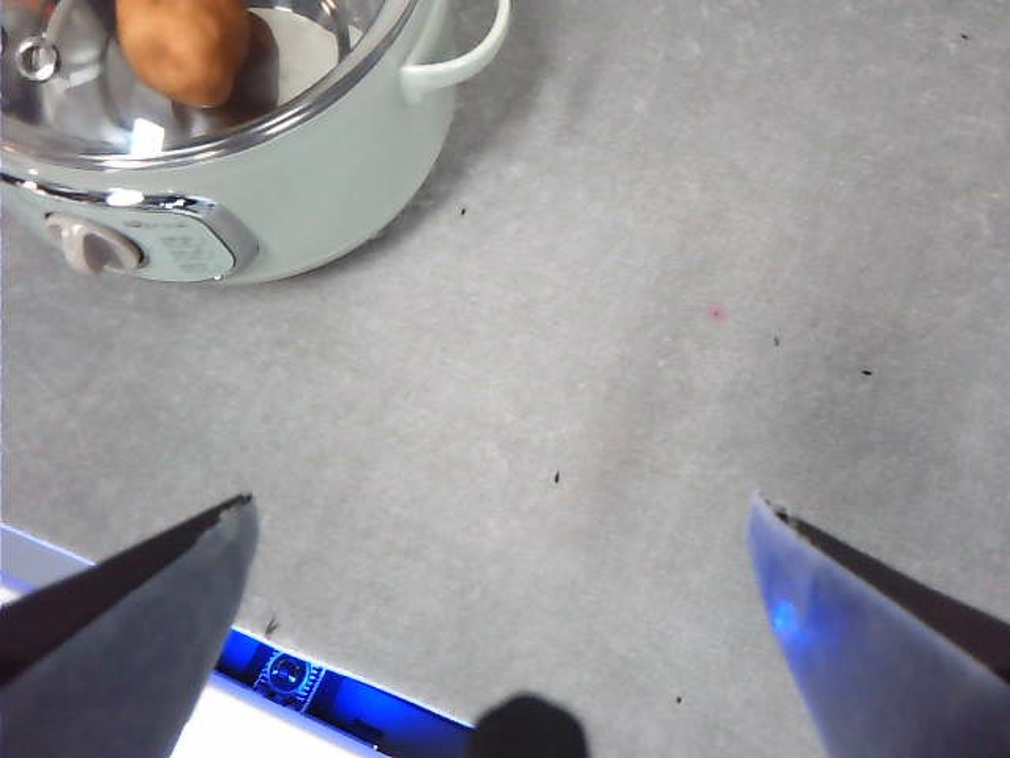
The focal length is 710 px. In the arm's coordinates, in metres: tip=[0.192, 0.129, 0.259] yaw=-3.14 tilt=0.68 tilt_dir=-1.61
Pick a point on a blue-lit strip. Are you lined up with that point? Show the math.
Blue-lit strip: at (340, 698)
Spot straight below the gripper: (493, 572)
Gap right in the image ~ -0.016 m
Gap up in the image ~ -0.023 m
Image right, in the arm's axes = (cos(yaw), sin(yaw)) = (cos(-3.14), sin(-3.14)) = (-1.000, -0.002)
Image up, in the arm's axes = (-sin(yaw), cos(yaw)) = (0.002, -1.000)
Move = gap right * image right + gap up * image up = -0.016 * (-1.000, -0.002) + (-0.023) * (0.002, -1.000) = (0.016, 0.023) m
Target = tip + move = (0.192, 0.129) + (0.016, 0.023) = (0.208, 0.152) m
Distance to move = sqrt(0.016**2 + 0.023**2) = 0.028 m
Lined up (within 0.02 m)? 0.028 >= 0.02, so no
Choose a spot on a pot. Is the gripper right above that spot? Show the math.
Pot: at (299, 174)
Spot straight below the gripper: (493, 572)
Gap right in the image ~ -0.090 m
Gap up in the image ~ 0.160 m
Image right, in the arm's axes = (cos(yaw), sin(yaw)) = (cos(-3.14), sin(-3.14)) = (-1.000, -0.002)
Image up, in the arm's axes = (-sin(yaw), cos(yaw)) = (0.002, -1.000)
Move = gap right * image right + gap up * image up = -0.090 * (-1.000, -0.002) + 0.160 * (0.002, -1.000) = (0.090, -0.160) m
Target = tip + move = (0.192, 0.129) + (0.090, -0.160) = (0.282, -0.031) m
Distance to move = sqrt(0.090**2 + (-0.160)**2) = 0.184 m
Lined up (within 0.02 m)? 0.184 >= 0.02, so no
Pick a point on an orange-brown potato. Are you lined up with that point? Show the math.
Orange-brown potato: at (180, 45)
Spot straight below the gripper: (493, 572)
Gap right in the image ~ -0.148 m
Gap up in the image ~ 0.222 m
Image right, in the arm's axes = (cos(yaw), sin(yaw)) = (cos(-3.14), sin(-3.14)) = (-1.000, -0.002)
Image up, in the arm's axes = (-sin(yaw), cos(yaw)) = (0.002, -1.000)
Move = gap right * image right + gap up * image up = -0.148 * (-1.000, -0.002) + 0.222 * (0.002, -1.000) = (0.148, -0.222) m
Target = tip + move = (0.192, 0.129) + (0.148, -0.222) = (0.340, -0.093) m
Distance to move = sqrt(0.148**2 + (-0.222)**2) = 0.267 m
Lined up (within 0.02 m)? 0.267 >= 0.02, so no
